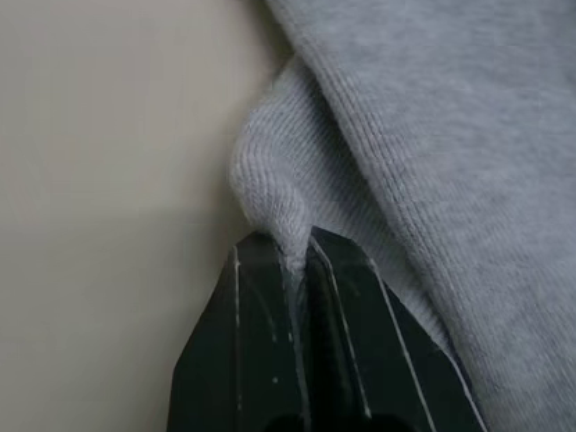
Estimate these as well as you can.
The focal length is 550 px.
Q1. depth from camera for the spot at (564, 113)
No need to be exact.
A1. about 0.14 m

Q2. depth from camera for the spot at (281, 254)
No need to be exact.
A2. about 0.08 m

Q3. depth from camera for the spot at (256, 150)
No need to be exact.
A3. about 0.09 m

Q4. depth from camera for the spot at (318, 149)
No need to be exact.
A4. about 0.10 m

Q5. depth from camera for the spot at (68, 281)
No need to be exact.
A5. about 0.09 m

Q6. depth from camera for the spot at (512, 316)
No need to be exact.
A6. about 0.10 m

